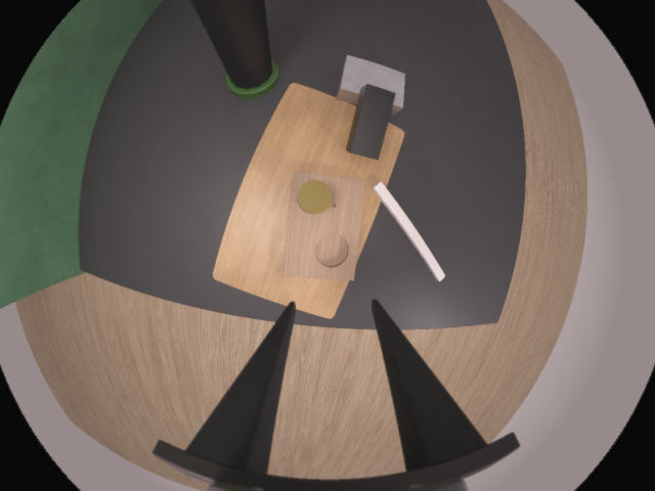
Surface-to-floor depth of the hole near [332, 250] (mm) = 8
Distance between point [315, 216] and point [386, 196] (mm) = 118
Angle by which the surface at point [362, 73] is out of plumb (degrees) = 90
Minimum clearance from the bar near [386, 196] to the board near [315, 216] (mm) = 16
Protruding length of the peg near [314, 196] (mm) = 37
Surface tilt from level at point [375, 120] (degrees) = 22
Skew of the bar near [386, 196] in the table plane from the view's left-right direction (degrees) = 49
